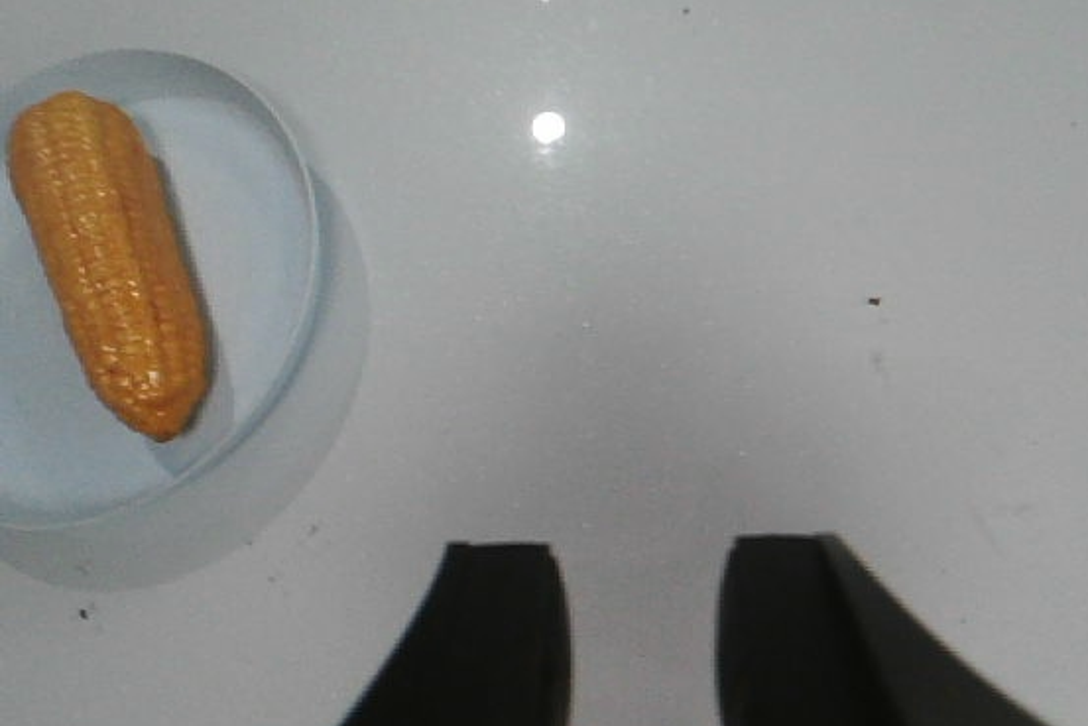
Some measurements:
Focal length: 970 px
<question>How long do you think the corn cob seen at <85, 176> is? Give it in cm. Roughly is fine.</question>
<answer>13</answer>
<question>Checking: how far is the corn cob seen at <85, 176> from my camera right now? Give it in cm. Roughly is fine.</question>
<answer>35</answer>
